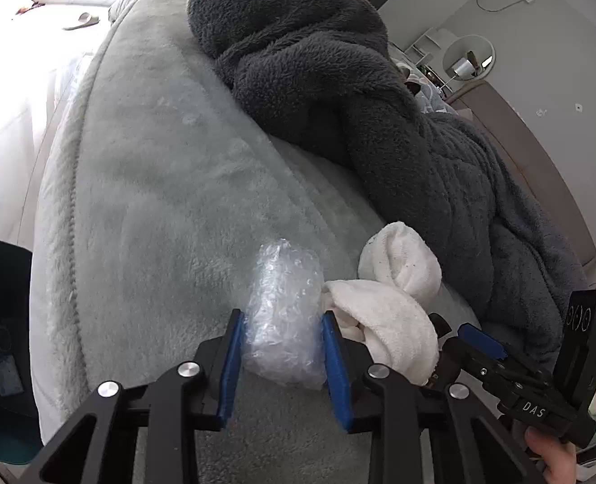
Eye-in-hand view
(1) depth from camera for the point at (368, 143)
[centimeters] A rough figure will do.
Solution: 23 centimeters
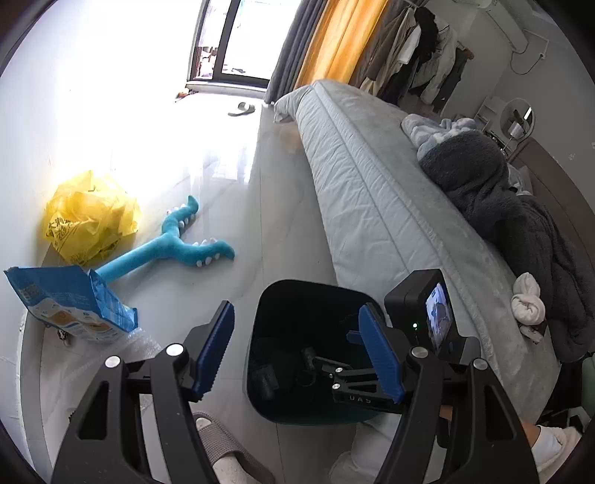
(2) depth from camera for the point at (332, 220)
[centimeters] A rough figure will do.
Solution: 55 centimeters
